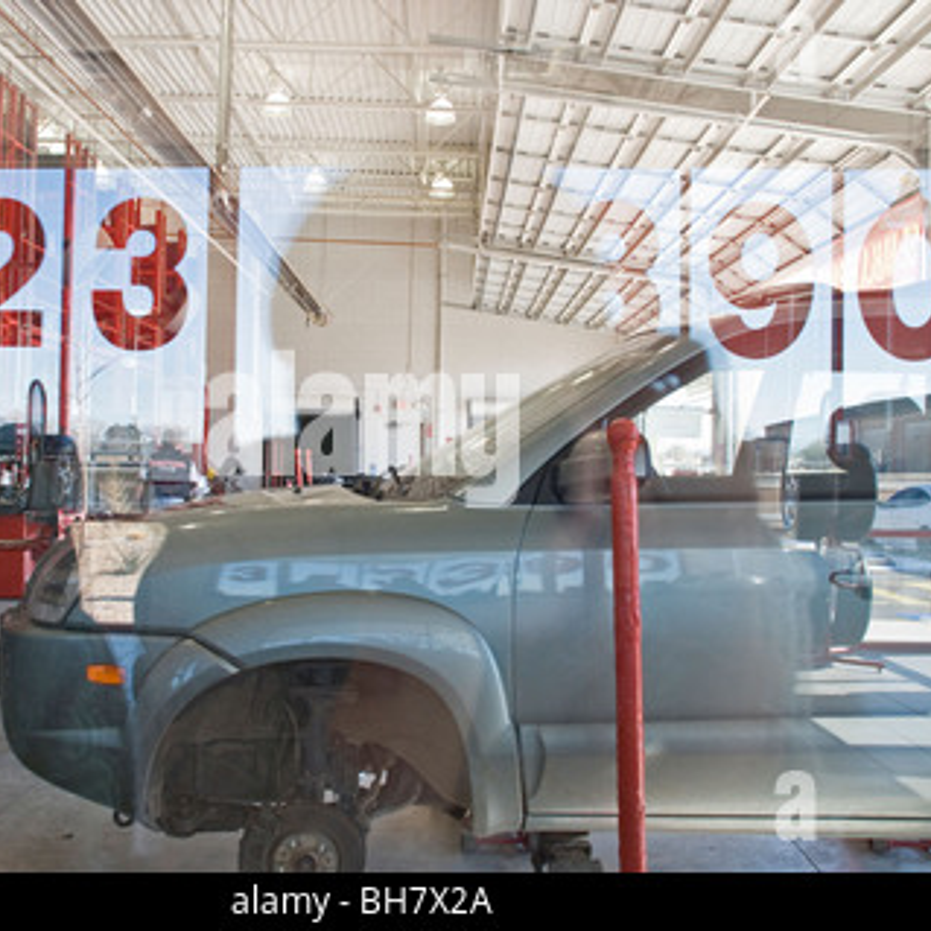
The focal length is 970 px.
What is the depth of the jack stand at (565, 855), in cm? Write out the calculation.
Edge pixels: (529, 860), (600, 860)
Real size ≈ 17.7 cm
Apparent size = 600 - 529 = 71 px
Distance from the camera = focal length * real size / apparent size = 970 * 17.7 / 71 = 241.8 cm
